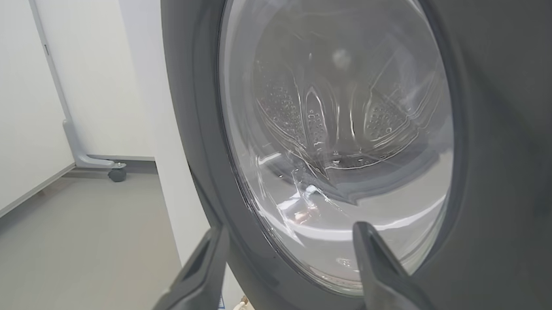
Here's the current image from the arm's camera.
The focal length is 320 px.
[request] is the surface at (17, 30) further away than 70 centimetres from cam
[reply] Yep
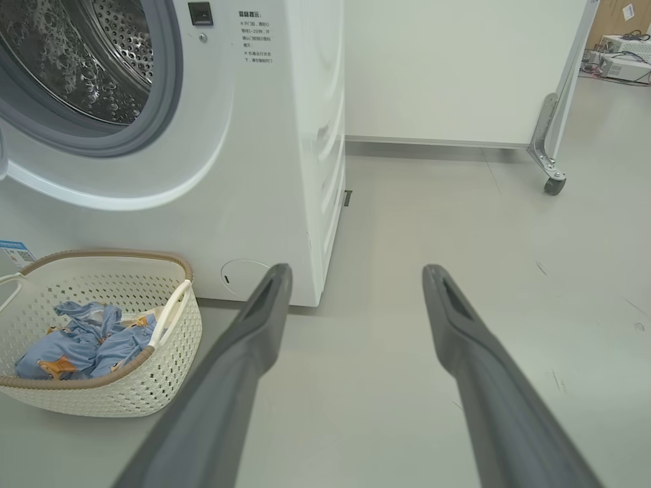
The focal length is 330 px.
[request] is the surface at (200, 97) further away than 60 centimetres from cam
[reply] Nope
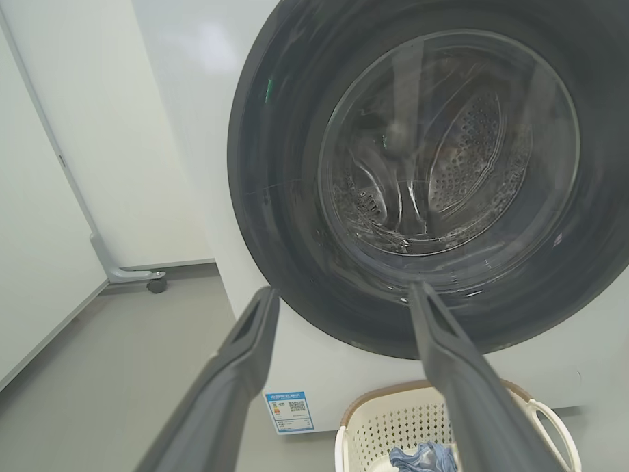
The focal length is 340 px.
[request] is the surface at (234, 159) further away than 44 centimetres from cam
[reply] Nope
